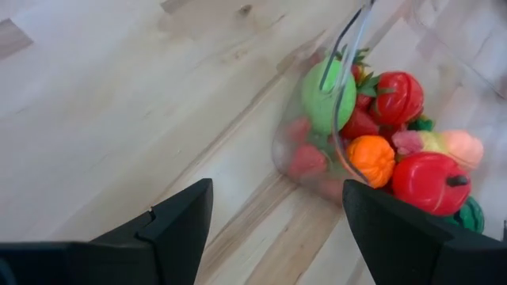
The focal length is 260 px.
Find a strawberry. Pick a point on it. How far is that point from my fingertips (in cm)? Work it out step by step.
Where the fingertips would meet: at (279, 190), depth ≈ 11.0 cm
Strawberry: at (309, 163), depth ≈ 22.2 cm
Ahead = object depth − fingertip depth = 22.2 − 11.0 = 11.2 cm
Right of the fingertips ≈ 3.6 cm
Down from the fingertips ≈ -0.3 cm
Distance = √(ahead² + right² + down²) = √(11.2² + 3.6² + (-0.3)²) = 11.8 cm
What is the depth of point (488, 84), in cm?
40.3
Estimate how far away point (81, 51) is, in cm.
19.5
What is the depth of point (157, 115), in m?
0.208
